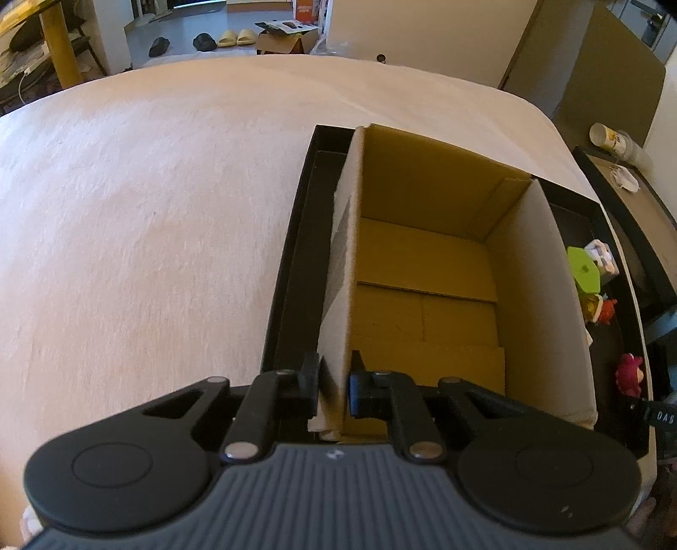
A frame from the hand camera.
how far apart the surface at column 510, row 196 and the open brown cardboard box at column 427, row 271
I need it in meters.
0.093 m
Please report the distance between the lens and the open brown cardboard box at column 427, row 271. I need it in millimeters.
243 mm
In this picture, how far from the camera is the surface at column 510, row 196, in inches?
8.6 in
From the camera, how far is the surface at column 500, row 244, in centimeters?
24.0 cm
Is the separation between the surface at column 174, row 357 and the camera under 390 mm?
yes
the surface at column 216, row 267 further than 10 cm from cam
yes
